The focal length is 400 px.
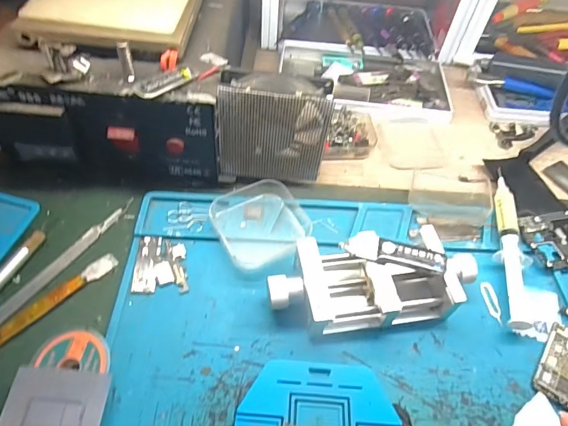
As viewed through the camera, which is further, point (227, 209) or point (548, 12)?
point (548, 12)

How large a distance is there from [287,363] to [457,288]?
116mm

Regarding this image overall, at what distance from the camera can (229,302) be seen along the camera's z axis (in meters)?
0.267

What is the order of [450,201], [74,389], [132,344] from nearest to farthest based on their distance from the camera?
1. [74,389]
2. [132,344]
3. [450,201]

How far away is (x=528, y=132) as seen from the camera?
39.9 cm

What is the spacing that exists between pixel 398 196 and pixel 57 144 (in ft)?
0.863

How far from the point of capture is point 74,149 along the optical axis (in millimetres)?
288

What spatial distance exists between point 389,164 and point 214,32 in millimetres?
184

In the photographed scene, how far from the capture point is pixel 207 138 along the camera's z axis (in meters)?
0.287

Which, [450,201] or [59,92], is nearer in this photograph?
[59,92]

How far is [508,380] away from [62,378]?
264 millimetres

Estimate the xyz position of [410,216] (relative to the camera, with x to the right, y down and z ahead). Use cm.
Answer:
(10.0, 0.3, 31.7)

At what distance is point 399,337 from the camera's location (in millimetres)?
260

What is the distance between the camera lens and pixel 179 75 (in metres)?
0.268

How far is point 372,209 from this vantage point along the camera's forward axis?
0.319m

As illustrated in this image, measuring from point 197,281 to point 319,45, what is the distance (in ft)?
1.002

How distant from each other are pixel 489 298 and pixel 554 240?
7.9 cm

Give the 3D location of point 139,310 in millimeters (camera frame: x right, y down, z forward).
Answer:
(-93, 63, 259)

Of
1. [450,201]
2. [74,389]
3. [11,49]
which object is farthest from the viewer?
[450,201]

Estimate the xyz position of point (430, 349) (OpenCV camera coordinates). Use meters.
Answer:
(0.094, 0.088, 0.257)

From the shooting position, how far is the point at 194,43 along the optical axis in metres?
0.293

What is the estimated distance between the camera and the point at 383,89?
1.369 feet

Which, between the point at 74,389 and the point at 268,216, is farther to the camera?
the point at 268,216
